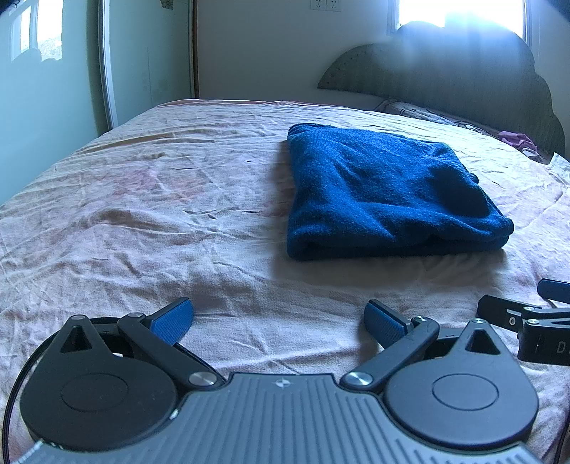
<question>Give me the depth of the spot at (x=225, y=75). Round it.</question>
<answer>I'd estimate 1.33 meters.</answer>
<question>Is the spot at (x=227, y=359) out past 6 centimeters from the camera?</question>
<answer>Yes.</answer>
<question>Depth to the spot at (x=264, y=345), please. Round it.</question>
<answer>About 0.12 meters from the camera.</answer>
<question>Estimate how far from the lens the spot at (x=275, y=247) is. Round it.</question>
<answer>Roughly 0.18 meters from the viewpoint.</answer>
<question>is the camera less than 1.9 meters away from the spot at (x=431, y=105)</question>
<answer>Yes.</answer>
